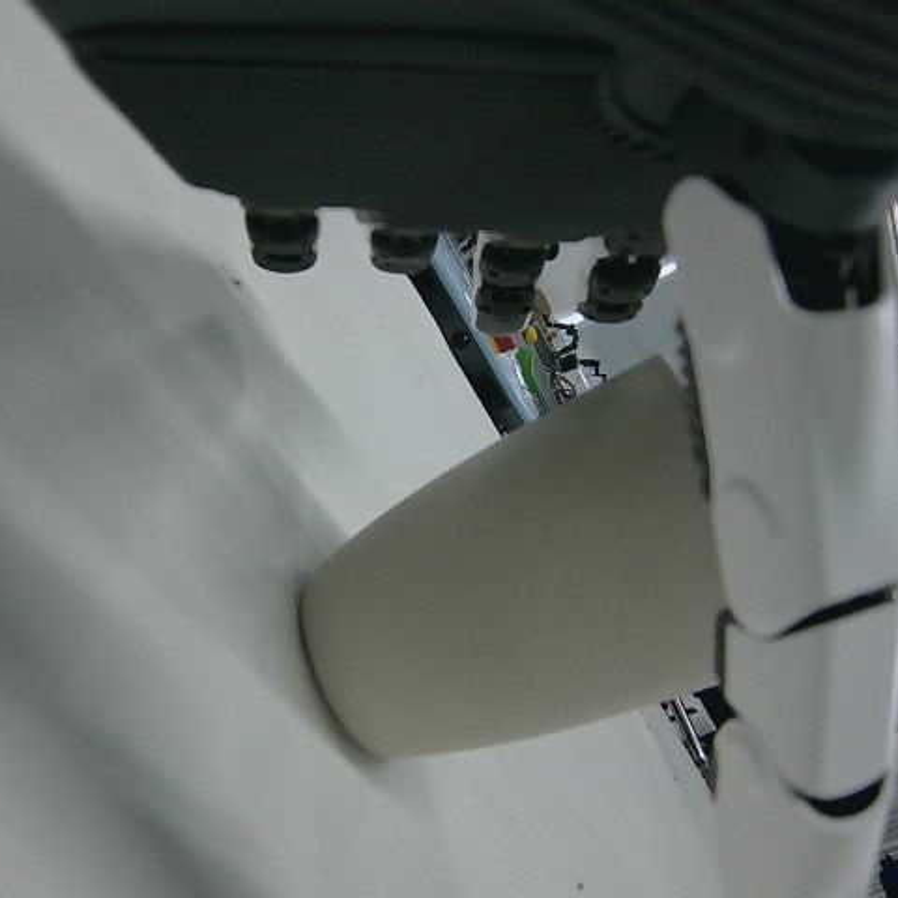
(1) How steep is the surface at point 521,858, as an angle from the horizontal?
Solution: 0 deg
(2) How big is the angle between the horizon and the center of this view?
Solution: 11 deg
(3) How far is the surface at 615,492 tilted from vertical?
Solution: 5 deg
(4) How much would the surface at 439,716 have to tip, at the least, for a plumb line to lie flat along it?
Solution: 13 deg
